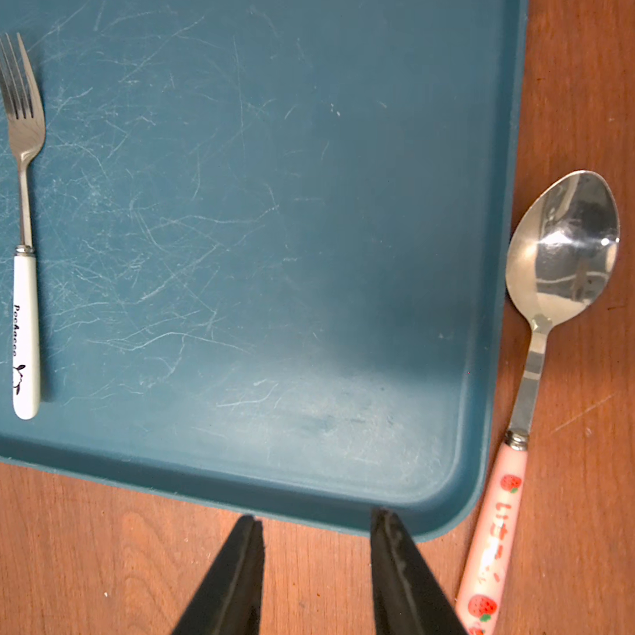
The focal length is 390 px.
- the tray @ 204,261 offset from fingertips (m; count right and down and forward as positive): [-0.06, -0.03, 0.11]
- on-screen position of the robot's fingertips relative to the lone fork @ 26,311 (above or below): below
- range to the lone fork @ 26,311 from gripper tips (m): 0.19
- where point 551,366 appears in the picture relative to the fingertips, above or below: above
